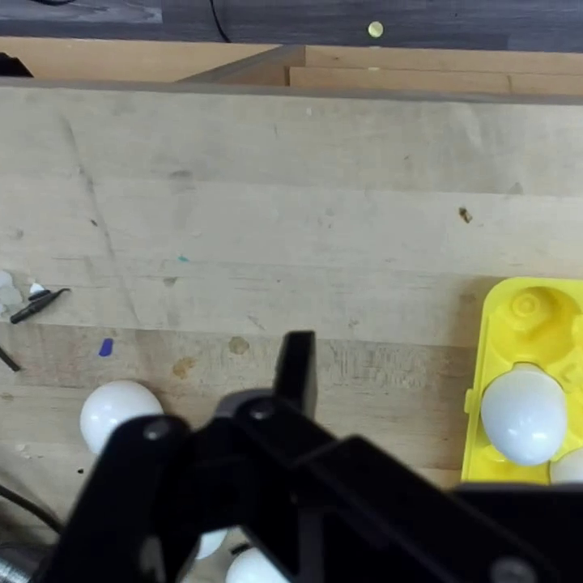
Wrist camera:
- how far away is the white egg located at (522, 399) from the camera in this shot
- 30.3 centimeters
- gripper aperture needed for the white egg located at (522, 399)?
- 4.6 centimeters
